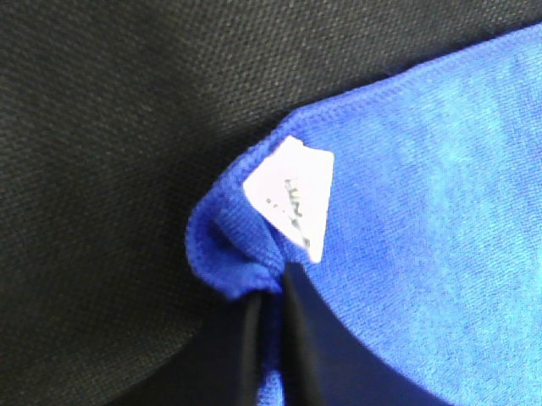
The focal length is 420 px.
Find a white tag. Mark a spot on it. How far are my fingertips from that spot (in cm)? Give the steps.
Where the fingertips would meet: at (269, 294), depth ≈ 12.1 cm
White tag: at (289, 188), depth ≈ 11.3 cm
Forward = object depth − fingertip depth = 11.3 − 12.1 = -0.8 cm
Right of the fingertips ≈ 0.5 cm
Down from the fingertips ≈ -3.1 cm
Straight-line distance = √(forward² + right² + down²) = √((-0.8)² + 0.5² + (-3.1)²) = 3.2 cm
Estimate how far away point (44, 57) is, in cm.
9.5
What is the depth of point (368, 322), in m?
0.127
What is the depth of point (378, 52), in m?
0.124
